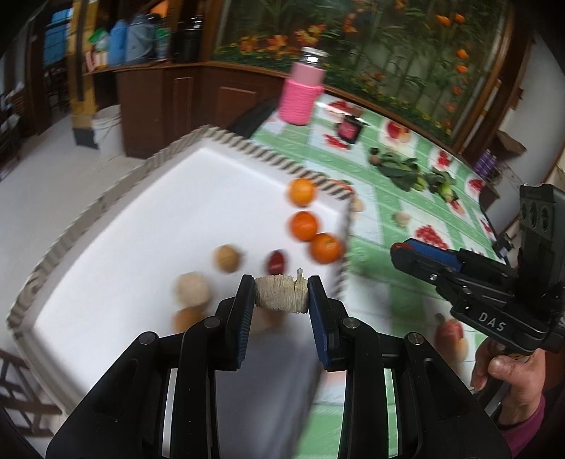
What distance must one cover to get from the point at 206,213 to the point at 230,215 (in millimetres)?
26

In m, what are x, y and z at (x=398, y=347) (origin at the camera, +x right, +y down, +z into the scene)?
(0.046, 0.046, 0.067)

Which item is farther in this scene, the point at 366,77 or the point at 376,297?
the point at 366,77

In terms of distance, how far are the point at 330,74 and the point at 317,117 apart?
83.1 cm

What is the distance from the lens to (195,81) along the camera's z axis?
1048mm

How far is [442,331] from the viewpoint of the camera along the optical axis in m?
0.202

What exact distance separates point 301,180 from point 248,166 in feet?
0.257

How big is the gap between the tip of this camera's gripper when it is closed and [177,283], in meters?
0.076

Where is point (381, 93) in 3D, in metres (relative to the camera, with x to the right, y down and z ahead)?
(0.633, -0.859, 1.051)

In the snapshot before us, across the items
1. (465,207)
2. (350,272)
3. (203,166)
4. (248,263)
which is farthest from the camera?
(465,207)

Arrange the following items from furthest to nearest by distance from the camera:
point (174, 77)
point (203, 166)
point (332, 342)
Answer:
point (174, 77) → point (203, 166) → point (332, 342)

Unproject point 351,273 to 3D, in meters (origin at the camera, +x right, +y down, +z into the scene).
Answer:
(0.080, 0.048, 0.231)

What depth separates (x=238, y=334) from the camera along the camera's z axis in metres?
0.074

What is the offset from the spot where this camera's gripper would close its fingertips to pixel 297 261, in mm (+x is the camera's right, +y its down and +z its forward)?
(17, -4, 85)

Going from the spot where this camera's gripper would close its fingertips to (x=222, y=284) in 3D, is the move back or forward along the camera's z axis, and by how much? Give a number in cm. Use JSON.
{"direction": "forward", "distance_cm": 4.7}

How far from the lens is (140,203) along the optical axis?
19.5cm

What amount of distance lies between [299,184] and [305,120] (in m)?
0.290

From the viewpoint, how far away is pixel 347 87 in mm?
1072

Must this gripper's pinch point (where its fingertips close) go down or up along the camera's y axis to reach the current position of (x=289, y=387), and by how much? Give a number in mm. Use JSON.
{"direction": "down", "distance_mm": 86}

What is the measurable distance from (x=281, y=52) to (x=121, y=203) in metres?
1.284

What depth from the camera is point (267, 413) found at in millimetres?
118

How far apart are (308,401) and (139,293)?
15.4cm

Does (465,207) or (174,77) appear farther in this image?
(174,77)

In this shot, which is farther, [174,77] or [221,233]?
[174,77]

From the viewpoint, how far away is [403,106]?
1082 millimetres

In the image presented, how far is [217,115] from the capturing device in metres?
1.259

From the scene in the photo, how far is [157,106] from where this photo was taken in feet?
3.434
